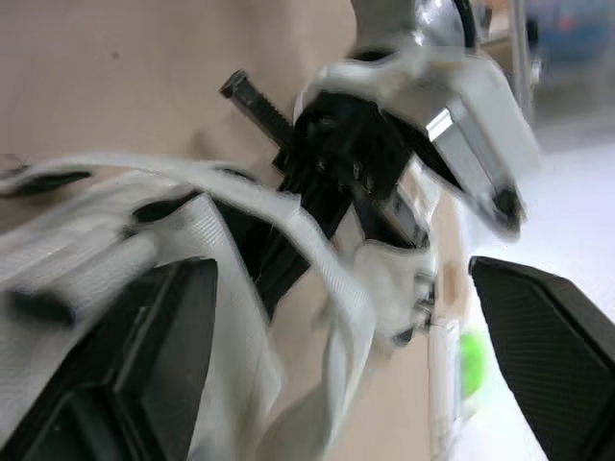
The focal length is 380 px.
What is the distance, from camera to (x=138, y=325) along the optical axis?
6.2 centimetres

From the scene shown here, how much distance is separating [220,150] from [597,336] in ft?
0.559

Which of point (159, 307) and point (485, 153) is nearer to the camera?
point (159, 307)

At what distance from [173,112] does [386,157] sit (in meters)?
0.097

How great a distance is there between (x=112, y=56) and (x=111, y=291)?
0.109 meters

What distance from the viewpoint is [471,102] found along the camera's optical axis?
9.4cm

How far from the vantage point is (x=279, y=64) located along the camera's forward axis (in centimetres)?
24.7

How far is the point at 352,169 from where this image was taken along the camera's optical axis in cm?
15.4

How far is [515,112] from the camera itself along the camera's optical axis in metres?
0.099

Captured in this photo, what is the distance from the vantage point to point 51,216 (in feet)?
0.381

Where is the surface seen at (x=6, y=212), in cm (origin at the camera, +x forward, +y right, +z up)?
(10.8, -8.8, 0.6)

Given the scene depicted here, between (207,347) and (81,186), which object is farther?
(81,186)

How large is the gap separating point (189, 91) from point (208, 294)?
0.125 m

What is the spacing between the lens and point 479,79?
9.5 cm

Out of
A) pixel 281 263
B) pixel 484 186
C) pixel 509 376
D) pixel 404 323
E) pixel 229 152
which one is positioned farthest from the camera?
pixel 404 323

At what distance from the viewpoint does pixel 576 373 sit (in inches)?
2.50

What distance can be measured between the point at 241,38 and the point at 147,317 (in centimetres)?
19.6

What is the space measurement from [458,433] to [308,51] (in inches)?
26.86

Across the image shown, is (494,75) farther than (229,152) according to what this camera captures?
No

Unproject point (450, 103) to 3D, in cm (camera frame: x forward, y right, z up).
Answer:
(9.5, 3.6, 3.3)

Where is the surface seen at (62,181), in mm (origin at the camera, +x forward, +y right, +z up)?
(122, -81, 17)

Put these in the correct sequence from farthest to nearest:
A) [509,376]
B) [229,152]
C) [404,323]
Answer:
[404,323], [229,152], [509,376]

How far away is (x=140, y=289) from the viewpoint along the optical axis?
0.233 ft
